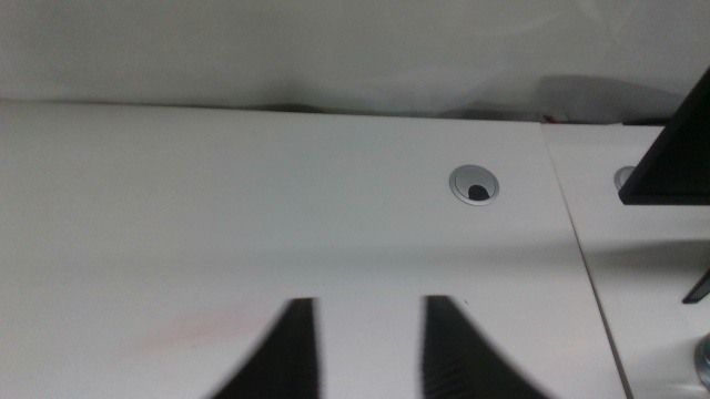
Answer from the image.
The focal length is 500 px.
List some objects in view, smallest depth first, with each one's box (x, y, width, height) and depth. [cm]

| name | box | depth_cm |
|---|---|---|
| black monitor | [619, 69, 91, 235] | 40.8 |
| silver metal object | [694, 335, 16, 55] | 47.9 |
| silver metal object | [449, 165, 50, 40] | 57.2 |
| silver metal object | [613, 166, 22, 25] | 61.1 |

